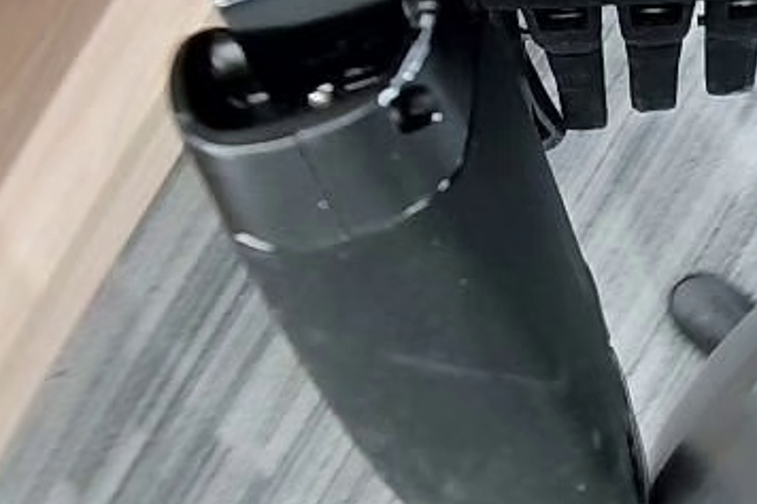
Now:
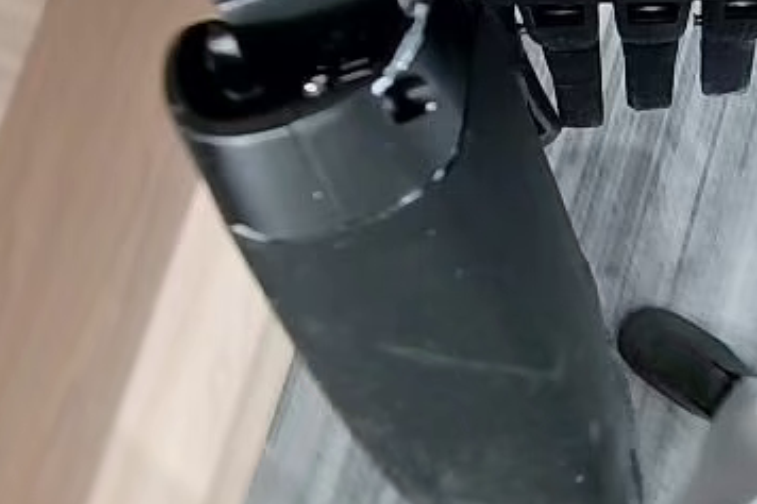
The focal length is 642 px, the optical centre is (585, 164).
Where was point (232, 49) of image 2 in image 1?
on the gripper
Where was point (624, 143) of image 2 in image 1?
hidden
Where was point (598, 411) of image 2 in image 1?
on the gripper
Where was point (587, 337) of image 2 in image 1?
on the gripper
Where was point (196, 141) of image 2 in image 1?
on the gripper
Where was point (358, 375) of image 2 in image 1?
on the gripper
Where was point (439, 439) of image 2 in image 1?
on the gripper
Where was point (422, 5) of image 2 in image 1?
on the gripper
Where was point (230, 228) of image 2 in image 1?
on the gripper
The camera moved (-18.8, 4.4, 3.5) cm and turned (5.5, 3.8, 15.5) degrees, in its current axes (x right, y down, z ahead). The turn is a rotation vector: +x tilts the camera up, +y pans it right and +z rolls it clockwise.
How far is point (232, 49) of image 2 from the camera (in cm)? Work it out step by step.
Match in image 1: it moves with the camera, so can't triangulate
Estimated depth ≈ 5.8 cm
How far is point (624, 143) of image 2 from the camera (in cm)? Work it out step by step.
Match in image 1: hidden, so can't triangulate
Estimated depth ≈ 58.5 cm
